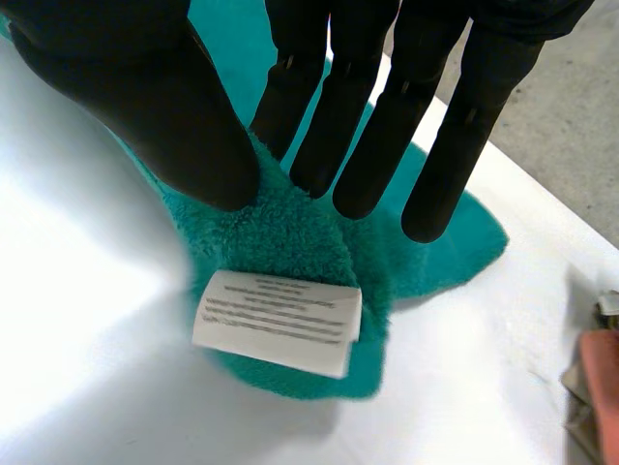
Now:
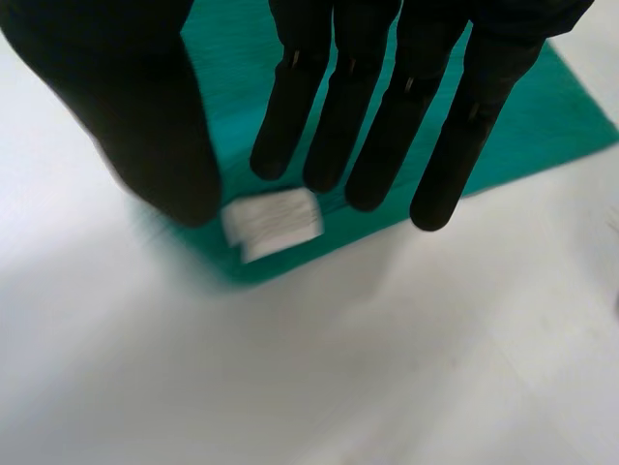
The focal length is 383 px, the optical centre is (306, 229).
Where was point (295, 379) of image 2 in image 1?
out of view
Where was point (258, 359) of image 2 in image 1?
out of view
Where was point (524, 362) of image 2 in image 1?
out of view
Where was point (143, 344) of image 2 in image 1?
out of view
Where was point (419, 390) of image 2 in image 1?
out of view
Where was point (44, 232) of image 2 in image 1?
out of view
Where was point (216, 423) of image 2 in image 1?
out of view
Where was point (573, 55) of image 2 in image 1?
hidden
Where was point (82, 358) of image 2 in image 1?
out of view
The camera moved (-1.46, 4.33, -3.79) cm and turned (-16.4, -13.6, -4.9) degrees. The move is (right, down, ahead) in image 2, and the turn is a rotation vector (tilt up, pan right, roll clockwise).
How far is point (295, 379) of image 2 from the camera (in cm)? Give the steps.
Match in image 1: out of view, so can't triangulate
Estimated depth ≈ 17.2 cm
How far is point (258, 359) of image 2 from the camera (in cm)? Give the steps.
Match in image 1: out of view, so can't triangulate
Estimated depth ≈ 17.1 cm
